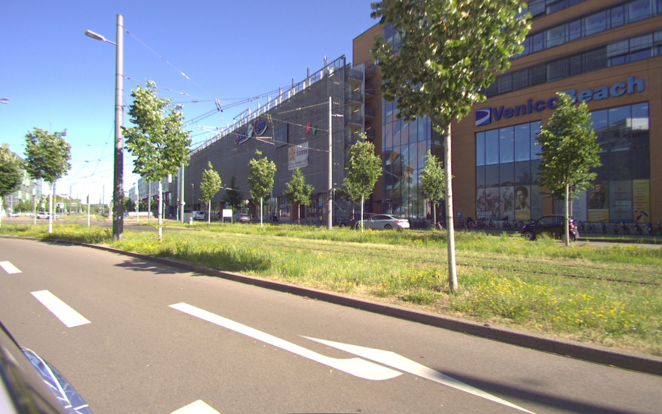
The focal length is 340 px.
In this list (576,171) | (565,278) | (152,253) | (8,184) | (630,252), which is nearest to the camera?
(565,278)

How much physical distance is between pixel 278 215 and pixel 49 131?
4721cm

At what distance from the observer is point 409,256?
13.0 meters

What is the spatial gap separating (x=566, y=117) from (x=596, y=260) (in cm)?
652

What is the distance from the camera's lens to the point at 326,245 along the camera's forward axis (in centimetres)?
1723

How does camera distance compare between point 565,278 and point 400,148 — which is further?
point 400,148

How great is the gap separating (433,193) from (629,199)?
15.6 m

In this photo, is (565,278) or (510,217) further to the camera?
(510,217)

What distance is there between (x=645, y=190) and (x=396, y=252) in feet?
87.3

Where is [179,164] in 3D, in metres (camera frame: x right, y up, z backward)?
(-5.78, 1.60, -13.59)

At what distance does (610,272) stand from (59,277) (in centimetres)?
1399

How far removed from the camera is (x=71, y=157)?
21.3 m

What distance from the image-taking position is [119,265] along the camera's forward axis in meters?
9.62

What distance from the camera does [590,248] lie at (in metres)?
13.4

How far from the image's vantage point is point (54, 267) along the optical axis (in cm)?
941

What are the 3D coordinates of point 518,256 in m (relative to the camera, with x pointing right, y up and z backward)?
(6.91, -1.78, -12.34)

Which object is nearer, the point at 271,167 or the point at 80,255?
the point at 80,255

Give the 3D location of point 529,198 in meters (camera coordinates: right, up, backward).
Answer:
(20.05, 0.69, -33.85)

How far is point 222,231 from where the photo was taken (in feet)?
91.8

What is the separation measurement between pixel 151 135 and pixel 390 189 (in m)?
35.0

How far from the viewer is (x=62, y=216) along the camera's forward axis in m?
75.5

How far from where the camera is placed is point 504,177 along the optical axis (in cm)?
3578

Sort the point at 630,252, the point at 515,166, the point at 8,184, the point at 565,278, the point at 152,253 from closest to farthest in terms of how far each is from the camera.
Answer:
the point at 565,278 → the point at 152,253 → the point at 630,252 → the point at 8,184 → the point at 515,166
